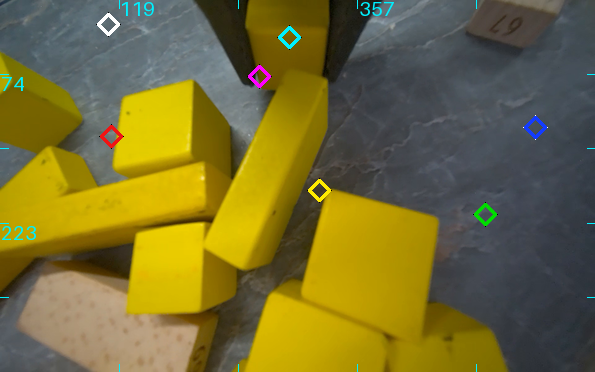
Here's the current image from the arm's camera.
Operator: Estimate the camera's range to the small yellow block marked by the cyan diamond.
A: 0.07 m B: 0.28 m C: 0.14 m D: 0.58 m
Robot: A
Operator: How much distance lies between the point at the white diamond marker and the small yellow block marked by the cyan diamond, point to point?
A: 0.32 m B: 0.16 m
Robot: B
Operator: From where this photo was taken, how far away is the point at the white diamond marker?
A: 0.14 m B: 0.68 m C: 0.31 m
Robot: A
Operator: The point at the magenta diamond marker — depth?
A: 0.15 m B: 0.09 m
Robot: B
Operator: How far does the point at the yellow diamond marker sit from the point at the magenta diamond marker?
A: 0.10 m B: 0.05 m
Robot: B
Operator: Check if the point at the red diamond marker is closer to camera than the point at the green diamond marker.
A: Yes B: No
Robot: B
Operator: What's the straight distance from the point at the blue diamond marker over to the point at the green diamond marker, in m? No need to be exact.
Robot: 0.04 m
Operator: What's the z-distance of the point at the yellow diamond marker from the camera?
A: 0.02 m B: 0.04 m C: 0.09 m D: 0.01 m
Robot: C
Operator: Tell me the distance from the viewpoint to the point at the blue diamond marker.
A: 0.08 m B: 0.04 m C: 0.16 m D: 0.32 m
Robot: A
